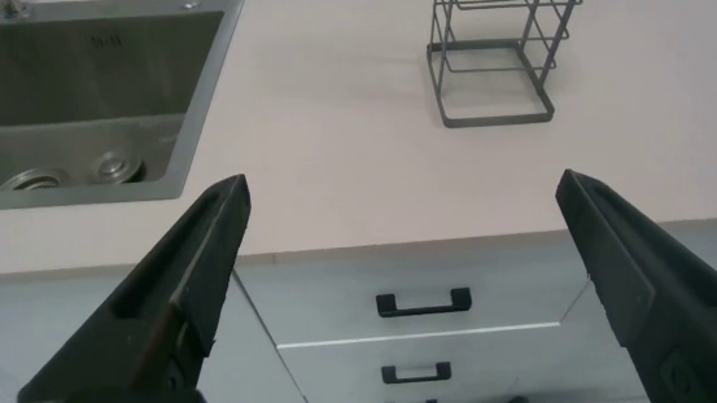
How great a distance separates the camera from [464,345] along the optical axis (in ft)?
2.02

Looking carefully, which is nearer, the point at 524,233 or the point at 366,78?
the point at 524,233

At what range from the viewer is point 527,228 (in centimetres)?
37.2

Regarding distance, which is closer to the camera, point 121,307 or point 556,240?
point 121,307

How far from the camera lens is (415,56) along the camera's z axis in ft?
1.87

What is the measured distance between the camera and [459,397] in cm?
83.6

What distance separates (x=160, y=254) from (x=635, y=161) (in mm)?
463

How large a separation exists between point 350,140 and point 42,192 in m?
0.31

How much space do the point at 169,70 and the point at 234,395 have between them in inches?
22.69

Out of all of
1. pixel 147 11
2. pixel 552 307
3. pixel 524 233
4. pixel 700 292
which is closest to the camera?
pixel 700 292

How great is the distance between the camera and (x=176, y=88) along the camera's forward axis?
78.4 centimetres

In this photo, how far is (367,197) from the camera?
404 mm

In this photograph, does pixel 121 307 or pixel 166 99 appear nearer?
pixel 121 307

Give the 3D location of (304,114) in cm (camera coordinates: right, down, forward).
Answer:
(-6.2, -10.0, 49.4)

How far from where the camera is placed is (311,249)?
0.37 m

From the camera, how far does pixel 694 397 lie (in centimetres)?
7.3

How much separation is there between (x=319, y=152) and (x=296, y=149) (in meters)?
0.03

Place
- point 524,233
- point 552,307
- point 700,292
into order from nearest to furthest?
point 700,292 < point 524,233 < point 552,307

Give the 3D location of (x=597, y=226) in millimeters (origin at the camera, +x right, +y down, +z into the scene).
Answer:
(61, 6, 107)

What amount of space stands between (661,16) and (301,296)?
653 millimetres

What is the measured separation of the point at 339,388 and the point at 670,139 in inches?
24.06

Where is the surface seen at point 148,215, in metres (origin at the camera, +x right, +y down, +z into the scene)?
(-0.195, 0.013, 0.404)

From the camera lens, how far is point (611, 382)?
2.618 feet
